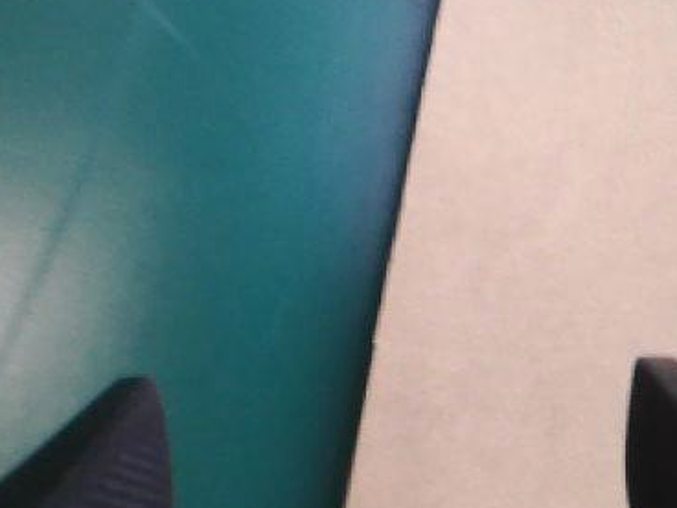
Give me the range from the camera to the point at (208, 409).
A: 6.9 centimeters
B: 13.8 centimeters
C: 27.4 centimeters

C

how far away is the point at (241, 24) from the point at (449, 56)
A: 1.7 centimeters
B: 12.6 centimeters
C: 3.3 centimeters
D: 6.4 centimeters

D

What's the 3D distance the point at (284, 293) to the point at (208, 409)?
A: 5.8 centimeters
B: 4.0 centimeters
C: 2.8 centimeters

B

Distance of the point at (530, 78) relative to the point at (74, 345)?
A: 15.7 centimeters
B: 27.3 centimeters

A

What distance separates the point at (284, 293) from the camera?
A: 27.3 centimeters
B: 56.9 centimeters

A

